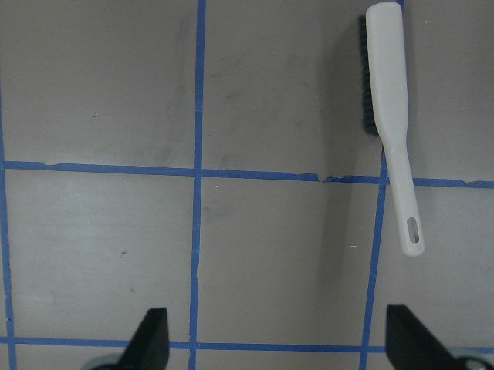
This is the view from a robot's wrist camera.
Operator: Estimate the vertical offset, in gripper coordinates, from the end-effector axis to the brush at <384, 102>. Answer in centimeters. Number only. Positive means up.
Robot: 12.8
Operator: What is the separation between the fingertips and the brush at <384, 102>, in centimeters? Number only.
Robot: 31.3
